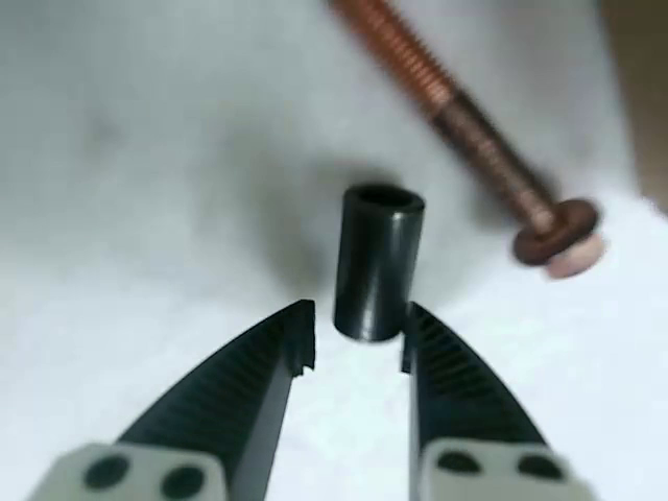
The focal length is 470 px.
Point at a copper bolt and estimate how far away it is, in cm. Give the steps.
Position in the image: (555, 239)
Edge pixels: (367, 47), (589, 265)
Size in pixels = √((589 − 367)² + (265 − 47)²) = 311 px
Actual size ≈ 6.5 cm
Distance = focal length × actual size / size in pixels = 470 × 6.5 / 311 = 9.8 cm
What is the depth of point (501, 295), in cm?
12.3
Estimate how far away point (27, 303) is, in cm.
12.6
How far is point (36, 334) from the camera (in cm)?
13.0
